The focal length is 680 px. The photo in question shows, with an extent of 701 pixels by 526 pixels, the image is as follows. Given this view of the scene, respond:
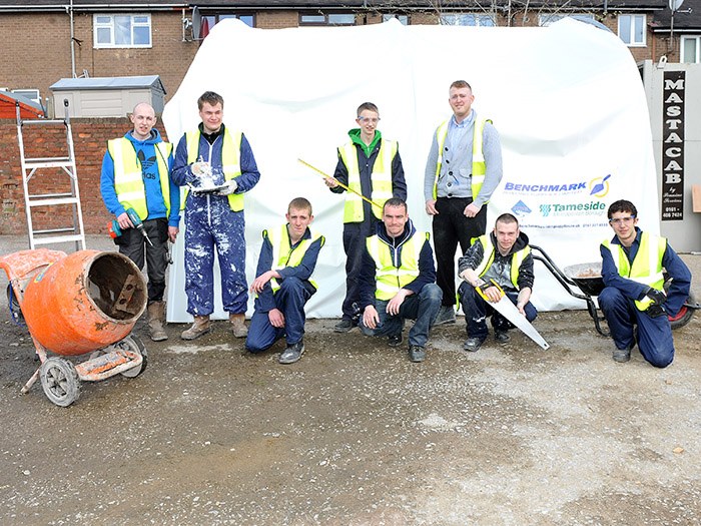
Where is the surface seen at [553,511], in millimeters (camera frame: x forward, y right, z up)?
(2818, 840, -1029)

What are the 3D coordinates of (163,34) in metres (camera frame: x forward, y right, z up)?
(21.56, -5.92, 7.24)

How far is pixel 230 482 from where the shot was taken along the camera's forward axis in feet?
10.2

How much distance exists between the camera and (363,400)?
411cm

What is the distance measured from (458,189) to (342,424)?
2.34 metres

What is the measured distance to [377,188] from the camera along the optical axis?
17.9 ft

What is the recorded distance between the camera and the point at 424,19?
2091 centimetres

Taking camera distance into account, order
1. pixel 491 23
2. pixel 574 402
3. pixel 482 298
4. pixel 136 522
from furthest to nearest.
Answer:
pixel 491 23
pixel 482 298
pixel 574 402
pixel 136 522

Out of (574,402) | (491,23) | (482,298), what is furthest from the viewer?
(491,23)

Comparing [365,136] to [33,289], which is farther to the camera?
[365,136]

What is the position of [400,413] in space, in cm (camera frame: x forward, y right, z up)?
(389, 28, -86)

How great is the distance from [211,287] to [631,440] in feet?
10.8

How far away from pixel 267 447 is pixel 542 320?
3264 mm

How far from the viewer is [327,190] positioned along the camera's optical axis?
598cm

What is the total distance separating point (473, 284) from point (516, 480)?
197 cm

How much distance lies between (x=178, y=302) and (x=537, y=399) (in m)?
3.29

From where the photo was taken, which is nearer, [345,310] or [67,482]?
[67,482]

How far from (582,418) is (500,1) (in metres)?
18.1

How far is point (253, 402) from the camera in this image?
13.5ft

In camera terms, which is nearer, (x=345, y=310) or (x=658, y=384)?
(x=658, y=384)

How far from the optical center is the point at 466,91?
5215mm

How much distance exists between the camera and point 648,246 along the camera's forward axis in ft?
15.4

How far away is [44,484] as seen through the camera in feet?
10.4
